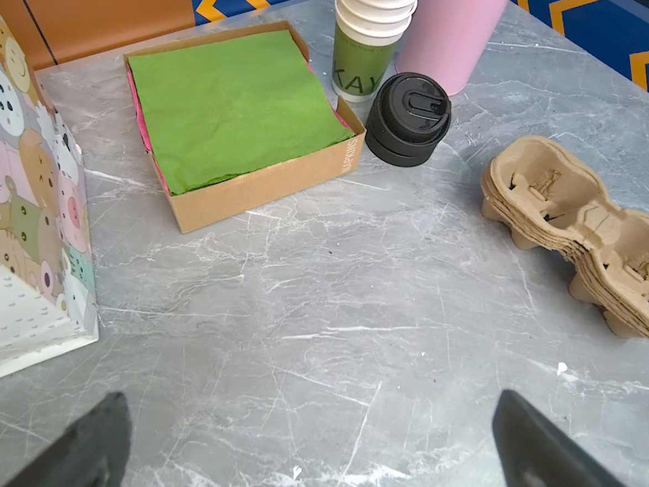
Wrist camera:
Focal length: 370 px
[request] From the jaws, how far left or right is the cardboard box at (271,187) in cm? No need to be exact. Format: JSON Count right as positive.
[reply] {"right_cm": -4}
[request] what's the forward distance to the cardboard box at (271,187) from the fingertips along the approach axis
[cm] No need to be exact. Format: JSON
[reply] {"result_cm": 28}
